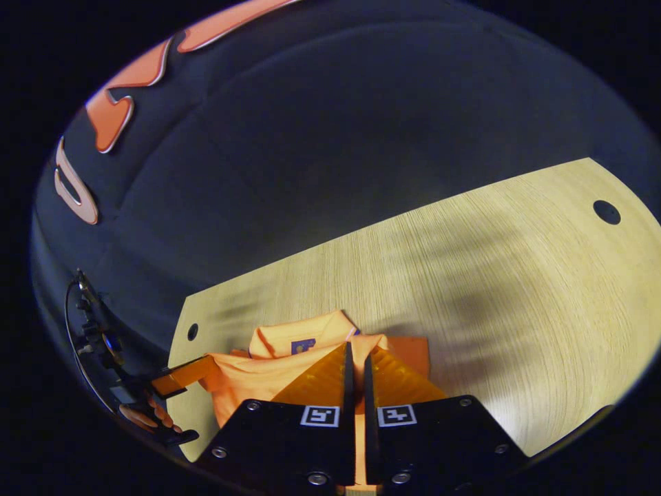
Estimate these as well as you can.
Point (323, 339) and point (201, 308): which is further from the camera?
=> point (201, 308)
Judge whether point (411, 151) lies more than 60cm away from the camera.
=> no
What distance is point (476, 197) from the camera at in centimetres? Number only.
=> 26.9
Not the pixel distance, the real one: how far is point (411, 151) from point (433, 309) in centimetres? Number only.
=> 20.7
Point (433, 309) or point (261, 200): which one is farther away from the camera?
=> point (261, 200)
